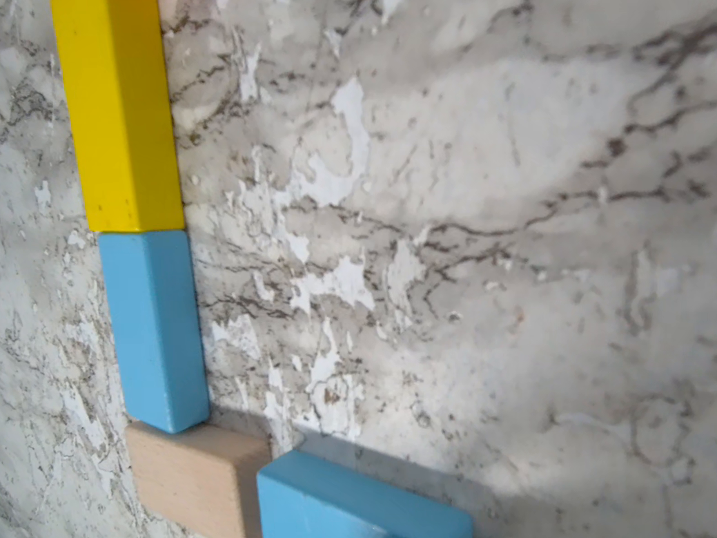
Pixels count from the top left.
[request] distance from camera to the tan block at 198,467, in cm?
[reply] 13.9 cm
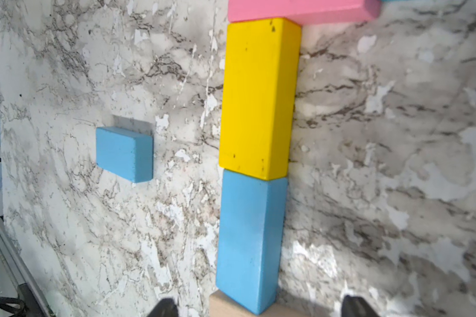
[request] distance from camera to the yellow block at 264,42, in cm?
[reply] 11.4 cm
